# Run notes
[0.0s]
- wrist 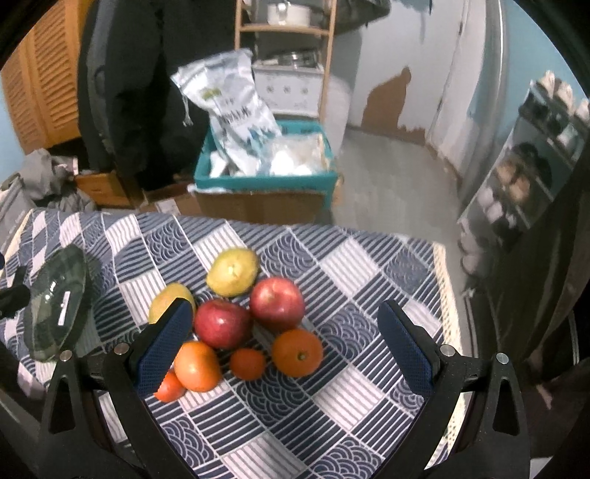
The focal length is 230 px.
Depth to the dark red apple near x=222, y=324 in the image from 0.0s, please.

Its depth is about 24.0 cm.

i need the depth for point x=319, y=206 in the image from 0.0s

Depth: 59.5 cm.

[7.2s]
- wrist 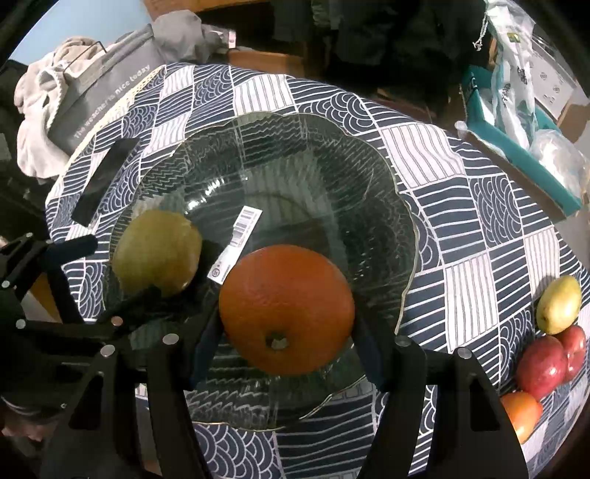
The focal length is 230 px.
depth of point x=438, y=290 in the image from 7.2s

The camera is 13.7 cm from point x=438, y=290 in the image from 7.2s.

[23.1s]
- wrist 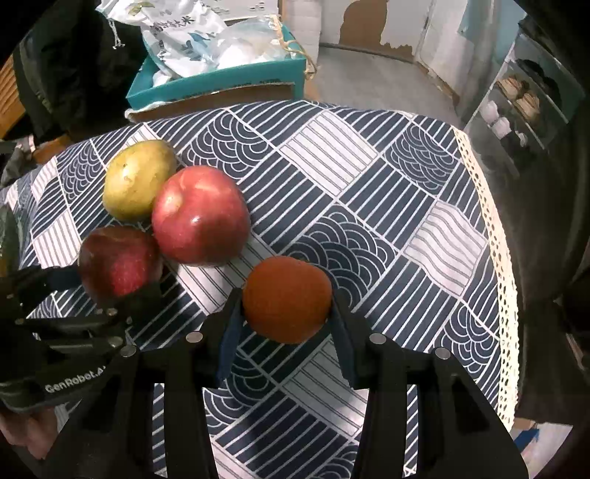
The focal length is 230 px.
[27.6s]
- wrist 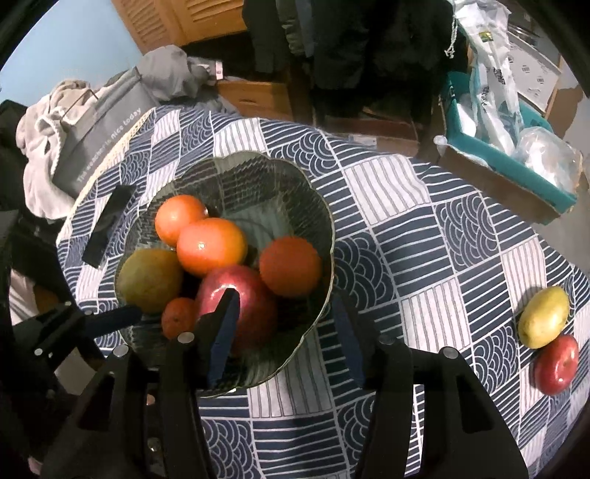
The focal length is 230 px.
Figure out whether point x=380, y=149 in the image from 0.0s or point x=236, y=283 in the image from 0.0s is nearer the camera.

Point x=236, y=283 in the image from 0.0s sits closer.

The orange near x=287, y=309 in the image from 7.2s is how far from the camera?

7.8 cm, roughly.

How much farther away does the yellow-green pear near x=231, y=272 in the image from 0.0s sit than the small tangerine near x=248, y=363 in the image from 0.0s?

The gap is 4.9 cm.

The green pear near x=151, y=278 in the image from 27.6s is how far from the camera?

Close to 18.3 cm.

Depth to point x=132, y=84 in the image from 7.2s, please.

Estimated at 32.5 cm.

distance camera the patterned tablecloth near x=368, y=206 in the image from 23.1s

It's about 19.1 cm away.

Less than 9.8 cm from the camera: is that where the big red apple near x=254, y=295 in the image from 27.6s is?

No.

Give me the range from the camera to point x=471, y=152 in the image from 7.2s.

Looks like 16.8 cm.

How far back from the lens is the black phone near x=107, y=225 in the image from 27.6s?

Roughly 30.0 cm from the viewpoint.

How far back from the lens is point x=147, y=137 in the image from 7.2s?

Approximately 27.6 cm.

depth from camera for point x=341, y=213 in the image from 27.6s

The depth is 21.6 cm.

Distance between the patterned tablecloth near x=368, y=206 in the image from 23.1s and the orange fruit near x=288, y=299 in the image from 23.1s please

I'd say 13.2 cm.

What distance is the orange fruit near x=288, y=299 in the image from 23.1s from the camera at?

Roughly 9.6 cm from the viewpoint.

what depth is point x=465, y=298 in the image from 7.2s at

Its depth is about 13.8 cm.

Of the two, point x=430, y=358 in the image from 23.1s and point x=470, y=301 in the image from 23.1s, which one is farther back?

Point x=470, y=301 in the image from 23.1s is further away.

